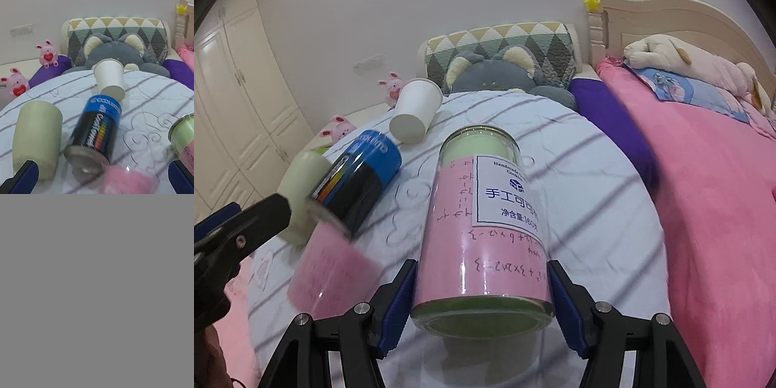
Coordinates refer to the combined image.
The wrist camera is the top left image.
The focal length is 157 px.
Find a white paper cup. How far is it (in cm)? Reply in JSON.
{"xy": [110, 79], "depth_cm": 30.8}
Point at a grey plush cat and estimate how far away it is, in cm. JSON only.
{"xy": [113, 51], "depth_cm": 82.5}
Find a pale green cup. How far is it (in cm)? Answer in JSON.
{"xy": [37, 135], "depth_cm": 19.6}
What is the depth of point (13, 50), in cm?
121.3
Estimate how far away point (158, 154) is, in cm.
22.9
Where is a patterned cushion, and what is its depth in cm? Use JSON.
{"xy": [116, 28], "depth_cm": 88.8}
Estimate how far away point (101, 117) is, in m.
0.217
